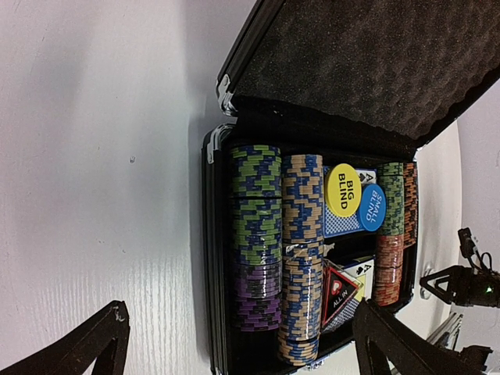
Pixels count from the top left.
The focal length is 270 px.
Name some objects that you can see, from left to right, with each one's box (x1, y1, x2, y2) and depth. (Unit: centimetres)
- black poker case: [202, 0, 500, 375], 19.6 cm
- yellow big blind button: [325, 163, 362, 217], 23.3 cm

